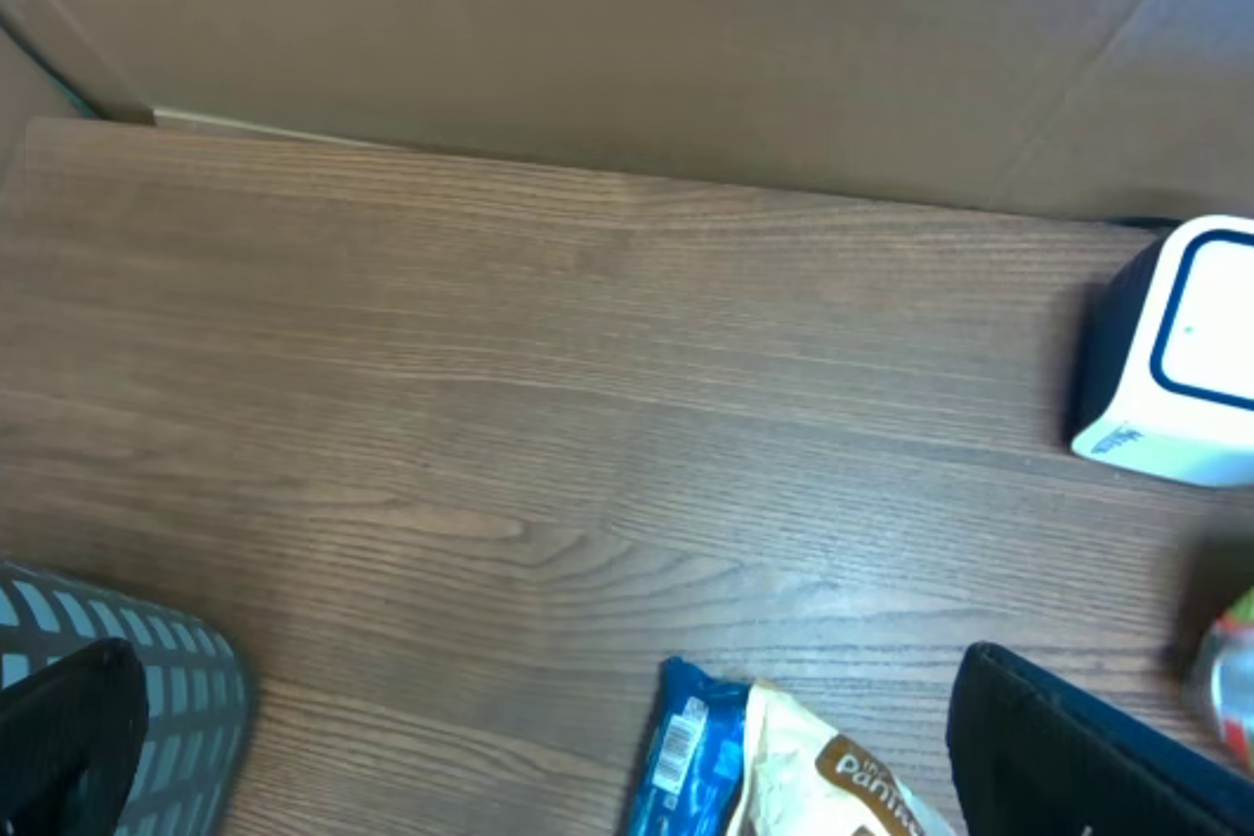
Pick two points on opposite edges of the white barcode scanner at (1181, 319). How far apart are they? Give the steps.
Actual size ≈ 14.0 cm
Opposite edges: (1181, 225), (1181, 480)
Size in pixels = 480 - 225 = 255 px
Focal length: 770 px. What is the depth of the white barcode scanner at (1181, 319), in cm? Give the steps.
Distance = focal length × actual size / size in pixels = 770 × 14.0 / 255 = 42.3 cm
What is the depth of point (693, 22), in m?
0.43
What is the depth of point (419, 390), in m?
0.52
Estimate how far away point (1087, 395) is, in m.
0.44
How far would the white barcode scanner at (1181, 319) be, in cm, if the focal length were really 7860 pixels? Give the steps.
Distance = focal length × actual size / size in pixels = 7860 × 14.0 / 255 = 431.5 cm
